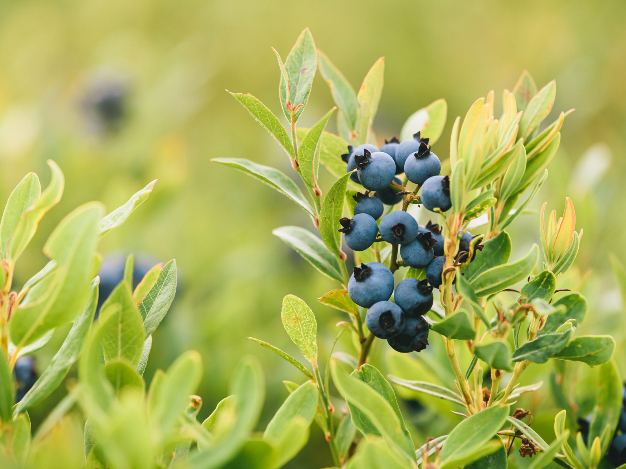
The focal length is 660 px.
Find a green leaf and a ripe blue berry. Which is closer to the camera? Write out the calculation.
Green leaf: pixel (63, 279), depth ≈ 10.0 cm
Ripe blue berry: pixel (370, 284), depth ≈ 12.1 cm
Comparison: 10.0 < 12.1
Closer to the camera: green leaf
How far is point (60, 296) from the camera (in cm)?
10.1
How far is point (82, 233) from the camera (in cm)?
10.1
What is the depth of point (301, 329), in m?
0.126
